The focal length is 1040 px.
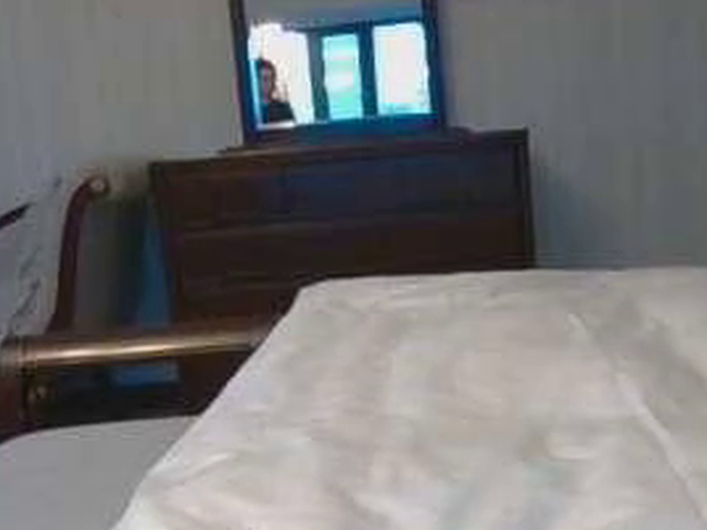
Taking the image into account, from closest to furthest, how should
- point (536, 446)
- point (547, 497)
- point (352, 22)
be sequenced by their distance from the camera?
point (547, 497)
point (536, 446)
point (352, 22)

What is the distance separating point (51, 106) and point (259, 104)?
2.381 ft

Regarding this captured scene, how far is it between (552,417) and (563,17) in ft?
9.893

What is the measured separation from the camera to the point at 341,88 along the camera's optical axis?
365.5 cm

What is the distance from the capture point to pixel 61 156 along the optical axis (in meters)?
3.757

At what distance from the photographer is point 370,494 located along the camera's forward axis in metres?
0.688

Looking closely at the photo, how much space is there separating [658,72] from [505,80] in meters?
0.540

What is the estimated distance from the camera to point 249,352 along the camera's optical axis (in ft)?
5.774

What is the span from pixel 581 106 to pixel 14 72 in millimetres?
1969

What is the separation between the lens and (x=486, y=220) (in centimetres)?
321.6

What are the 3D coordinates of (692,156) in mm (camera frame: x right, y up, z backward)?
(1211, 386, -3653)

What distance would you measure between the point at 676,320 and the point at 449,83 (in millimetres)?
2572

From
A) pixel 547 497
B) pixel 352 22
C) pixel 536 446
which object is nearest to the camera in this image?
pixel 547 497

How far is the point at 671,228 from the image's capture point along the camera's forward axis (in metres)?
3.680

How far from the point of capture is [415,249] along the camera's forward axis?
127.38 inches

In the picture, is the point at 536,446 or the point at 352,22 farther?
the point at 352,22

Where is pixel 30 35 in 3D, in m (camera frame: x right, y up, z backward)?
(-1.097, 0.782, -3.722)

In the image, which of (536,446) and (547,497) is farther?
(536,446)

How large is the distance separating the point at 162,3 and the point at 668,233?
6.371 feet

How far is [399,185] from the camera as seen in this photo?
3221 millimetres

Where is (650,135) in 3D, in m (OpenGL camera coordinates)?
(1.056, 0.458, -3.652)

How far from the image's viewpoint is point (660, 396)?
0.850m
